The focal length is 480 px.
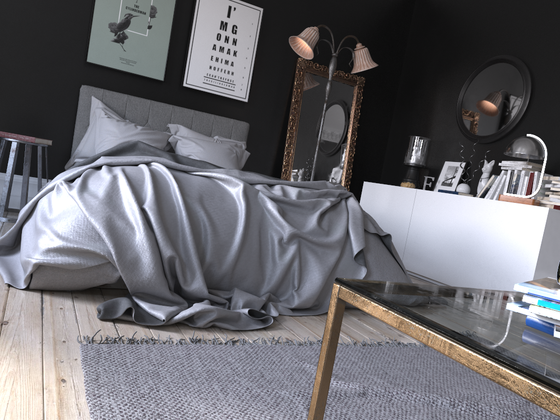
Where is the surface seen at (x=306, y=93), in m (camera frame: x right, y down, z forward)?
(0.32, -1.52, 5.85)

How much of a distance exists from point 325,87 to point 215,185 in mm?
3496

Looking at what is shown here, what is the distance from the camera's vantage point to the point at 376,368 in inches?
82.5

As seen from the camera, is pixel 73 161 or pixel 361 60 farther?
pixel 361 60

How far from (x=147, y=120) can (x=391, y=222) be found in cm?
281

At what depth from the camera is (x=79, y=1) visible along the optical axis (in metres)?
4.68

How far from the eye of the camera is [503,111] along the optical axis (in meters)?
4.94

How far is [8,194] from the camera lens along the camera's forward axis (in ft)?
14.5

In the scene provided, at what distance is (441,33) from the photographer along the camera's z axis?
591 centimetres

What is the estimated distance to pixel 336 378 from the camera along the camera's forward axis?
189 cm

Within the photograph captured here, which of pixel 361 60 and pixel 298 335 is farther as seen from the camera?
pixel 361 60

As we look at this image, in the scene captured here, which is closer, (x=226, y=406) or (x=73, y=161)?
(x=226, y=406)

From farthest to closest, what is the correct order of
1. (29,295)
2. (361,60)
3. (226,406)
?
1. (361,60)
2. (29,295)
3. (226,406)

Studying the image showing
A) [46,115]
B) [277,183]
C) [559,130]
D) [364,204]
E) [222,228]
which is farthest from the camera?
[364,204]

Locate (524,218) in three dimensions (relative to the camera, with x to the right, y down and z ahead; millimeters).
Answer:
(1962, -10, 3888)

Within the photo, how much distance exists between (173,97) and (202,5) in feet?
3.32

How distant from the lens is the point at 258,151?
575 cm

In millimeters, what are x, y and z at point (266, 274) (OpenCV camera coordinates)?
(-77, 318, 2801)

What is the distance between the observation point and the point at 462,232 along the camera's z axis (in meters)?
4.43

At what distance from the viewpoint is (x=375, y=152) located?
21.3 ft

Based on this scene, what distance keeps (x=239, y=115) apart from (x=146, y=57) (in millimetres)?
1171

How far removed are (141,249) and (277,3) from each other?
13.8ft

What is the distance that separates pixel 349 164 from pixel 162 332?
4.48 metres
